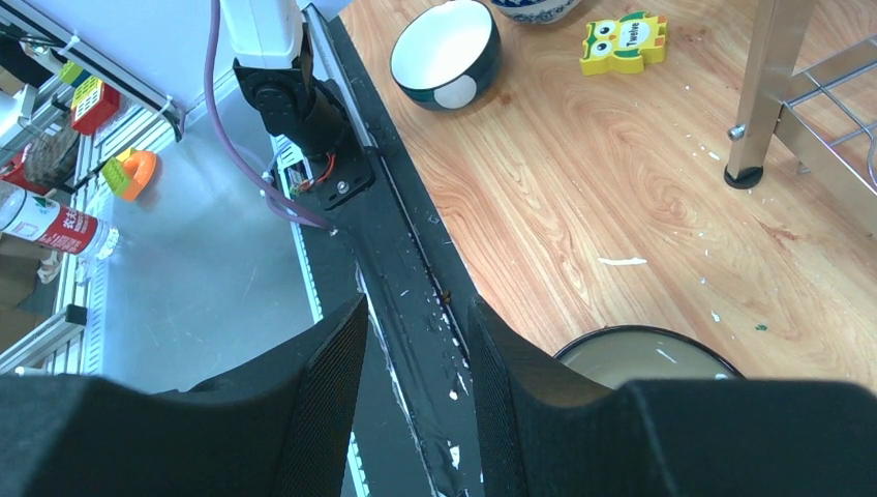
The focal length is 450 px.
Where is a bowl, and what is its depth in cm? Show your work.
Pixel: (446, 57)
Endpoints: (396, 82), (497, 32)
Size in the image = sqrt((497 - 396)^2 + (82 - 32)^2) = 113 px
Actual size: about 10.9 cm
Distance from the camera = focal length * actual size / size in the image = 450 * 10.9 / 113 = 43.4 cm
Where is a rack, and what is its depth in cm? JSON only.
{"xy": [778, 90], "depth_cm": 24.7}
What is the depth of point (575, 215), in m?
0.37
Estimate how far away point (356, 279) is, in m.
0.44
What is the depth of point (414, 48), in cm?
46.7
